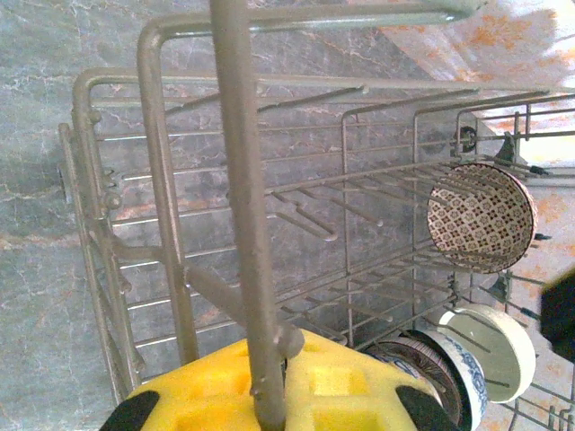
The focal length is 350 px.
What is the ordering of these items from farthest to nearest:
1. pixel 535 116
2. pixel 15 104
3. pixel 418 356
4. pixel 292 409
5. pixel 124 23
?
pixel 535 116, pixel 418 356, pixel 124 23, pixel 15 104, pixel 292 409

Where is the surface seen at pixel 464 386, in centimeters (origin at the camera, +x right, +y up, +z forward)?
(17.3, -16.2, 33.3)

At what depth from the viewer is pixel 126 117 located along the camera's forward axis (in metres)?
0.260

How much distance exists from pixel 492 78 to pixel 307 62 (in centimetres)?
25.6

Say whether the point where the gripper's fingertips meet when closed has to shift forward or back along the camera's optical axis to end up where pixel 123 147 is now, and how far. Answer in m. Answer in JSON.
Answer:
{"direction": "forward", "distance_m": 0.167}

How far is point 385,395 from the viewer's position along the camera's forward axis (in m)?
0.060

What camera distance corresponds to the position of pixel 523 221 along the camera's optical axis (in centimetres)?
36.0

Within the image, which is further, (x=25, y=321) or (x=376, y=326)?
(x=376, y=326)

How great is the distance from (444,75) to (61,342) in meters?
0.505

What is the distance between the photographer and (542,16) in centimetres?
32.9

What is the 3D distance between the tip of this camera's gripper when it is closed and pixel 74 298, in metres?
0.221

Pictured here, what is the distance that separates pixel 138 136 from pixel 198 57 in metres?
0.081

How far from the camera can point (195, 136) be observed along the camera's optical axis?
0.291 m

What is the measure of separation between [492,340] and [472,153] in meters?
0.275

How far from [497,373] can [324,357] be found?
0.432 m

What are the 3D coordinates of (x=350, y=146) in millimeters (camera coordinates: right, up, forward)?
(75, 77, 393)

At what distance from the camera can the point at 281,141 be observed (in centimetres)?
34.0

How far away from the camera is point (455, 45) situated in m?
0.397

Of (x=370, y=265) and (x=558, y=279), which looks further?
(x=370, y=265)

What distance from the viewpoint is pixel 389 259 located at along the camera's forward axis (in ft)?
1.458

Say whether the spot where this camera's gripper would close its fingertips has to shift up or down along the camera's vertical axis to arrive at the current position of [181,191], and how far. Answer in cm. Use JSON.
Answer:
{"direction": "up", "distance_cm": 5.5}

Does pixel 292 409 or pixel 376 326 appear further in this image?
pixel 376 326

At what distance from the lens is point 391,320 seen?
0.457 meters

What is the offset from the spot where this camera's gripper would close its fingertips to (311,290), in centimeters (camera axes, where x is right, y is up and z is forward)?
(2.9, -4.4, 28.2)

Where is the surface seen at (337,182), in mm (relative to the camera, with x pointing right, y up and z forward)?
(59, 37, 385)

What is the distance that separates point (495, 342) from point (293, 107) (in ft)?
1.136

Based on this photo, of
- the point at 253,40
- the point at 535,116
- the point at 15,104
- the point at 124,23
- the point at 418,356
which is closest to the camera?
the point at 15,104
